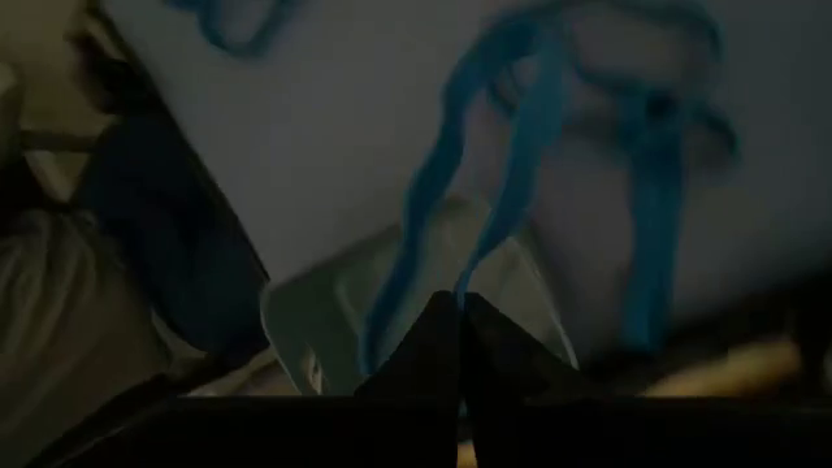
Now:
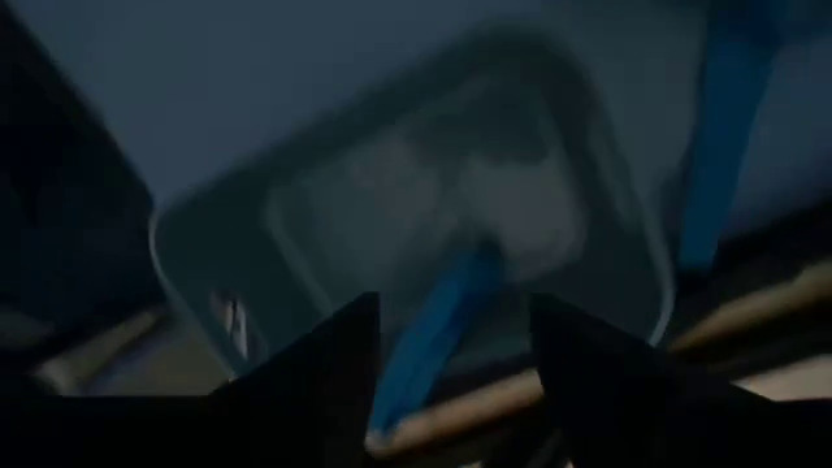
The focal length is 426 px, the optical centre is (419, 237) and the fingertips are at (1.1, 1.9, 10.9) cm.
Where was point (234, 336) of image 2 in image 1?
[312, 376]
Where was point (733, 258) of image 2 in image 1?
[671, 342]
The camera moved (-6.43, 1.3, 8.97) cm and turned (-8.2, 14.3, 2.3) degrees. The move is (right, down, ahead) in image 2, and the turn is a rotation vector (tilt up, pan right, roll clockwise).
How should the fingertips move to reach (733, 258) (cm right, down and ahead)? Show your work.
In image 1: (671, 342)
Lens distortion: small
With the camera's turn undone = (671, 342) rotated by (8.2, -14.3, -2.3) degrees = (542, 265)
Shift in x = 542 - 733 = -191 px
Pixels from centre = 542 - 419 = 123 px
Depth = (focal length * move right - pixels from centre * move ahead) / shift = (426 * (-6.43) - 123 * 8.97) / (-191) = (-2739.18 - 1103.31) / (-191) = -3842.49 / (-191) = 20.1 cm
Right of the camera ≈ 15.1 cm
Down from the camera ≈ 1.0 cm
Offset = (right, down, depth) - fingertips = (15.1, 1.0, 20.1) - (1.1, 1.9, 10.9) = (14.0, -0.9, 9.2) cm
Between the fingers? no
